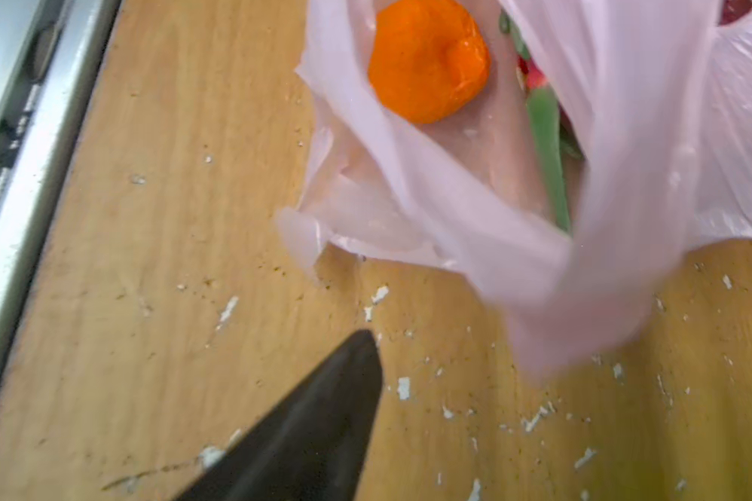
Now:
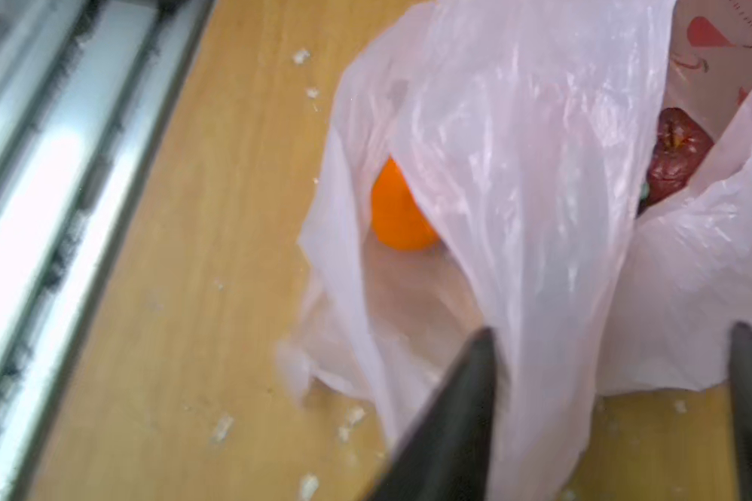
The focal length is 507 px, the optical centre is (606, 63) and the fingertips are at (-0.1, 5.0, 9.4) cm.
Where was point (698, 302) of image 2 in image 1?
out of view
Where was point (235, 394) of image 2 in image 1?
[238, 273]
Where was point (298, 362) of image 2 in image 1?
[308, 229]
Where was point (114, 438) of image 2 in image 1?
[102, 318]
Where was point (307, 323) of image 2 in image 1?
[314, 189]
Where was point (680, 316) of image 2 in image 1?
[744, 147]
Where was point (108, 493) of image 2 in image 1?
[102, 376]
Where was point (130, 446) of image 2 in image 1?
[123, 327]
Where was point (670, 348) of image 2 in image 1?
[732, 190]
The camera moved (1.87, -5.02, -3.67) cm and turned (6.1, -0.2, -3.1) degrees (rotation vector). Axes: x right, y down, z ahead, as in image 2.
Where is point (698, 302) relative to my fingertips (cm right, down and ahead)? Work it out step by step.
In image 1: out of view, so can't triangulate
Depth by eye: about 21.6 cm
Right of the camera: about 3.9 cm
Down from the camera: about 9.6 cm
From the fingertips = (right, down, depth) - fingertips = (3.9, 9.6, 21.6) - (-0.1, 5.0, 9.4) = (4.0, 4.6, 12.2) cm
Between the fingers? no
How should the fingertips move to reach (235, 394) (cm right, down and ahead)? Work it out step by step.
In image 1: (238, 273)
Lens distortion: small, but non-square pixels can throw off triangulation
Depth by eye: about 23.2 cm
Right of the camera: about -17.1 cm
Down from the camera: about 14.3 cm
From the fingertips = (right, down, depth) - fingertips = (-17.1, 14.3, 23.2) - (-0.1, 5.0, 9.4) = (-17.0, 9.3, 13.8) cm
Between the fingers? no
